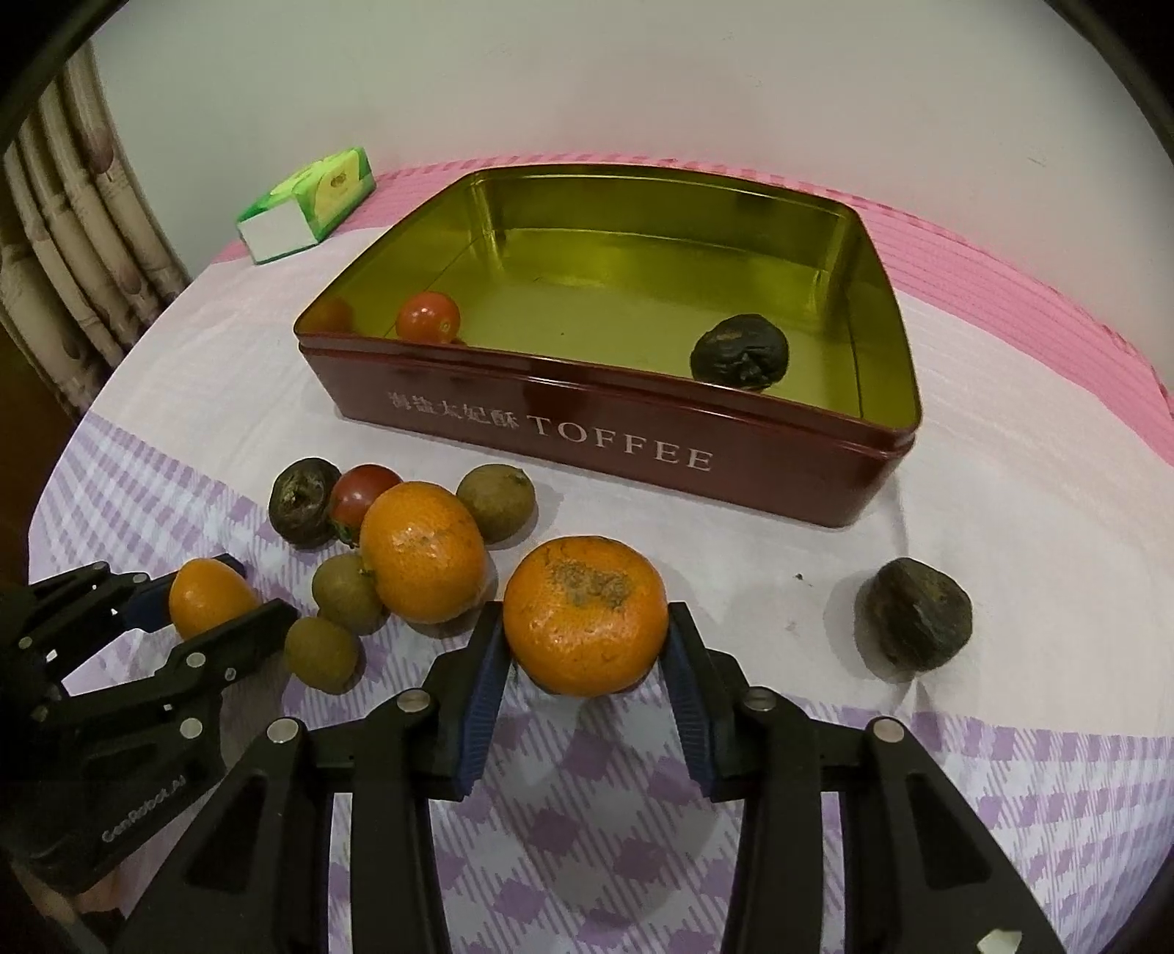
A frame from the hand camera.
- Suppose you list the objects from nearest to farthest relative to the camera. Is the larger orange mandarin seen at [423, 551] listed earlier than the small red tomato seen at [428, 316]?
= yes
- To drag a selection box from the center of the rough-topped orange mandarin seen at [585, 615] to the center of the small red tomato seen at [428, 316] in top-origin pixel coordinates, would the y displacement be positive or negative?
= negative
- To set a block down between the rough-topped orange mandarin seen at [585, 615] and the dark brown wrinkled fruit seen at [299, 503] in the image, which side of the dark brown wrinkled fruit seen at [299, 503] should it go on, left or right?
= right
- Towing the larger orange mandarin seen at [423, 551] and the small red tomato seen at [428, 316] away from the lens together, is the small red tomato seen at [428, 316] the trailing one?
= no
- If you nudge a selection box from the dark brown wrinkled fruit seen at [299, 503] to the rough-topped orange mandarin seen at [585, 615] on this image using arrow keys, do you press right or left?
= right
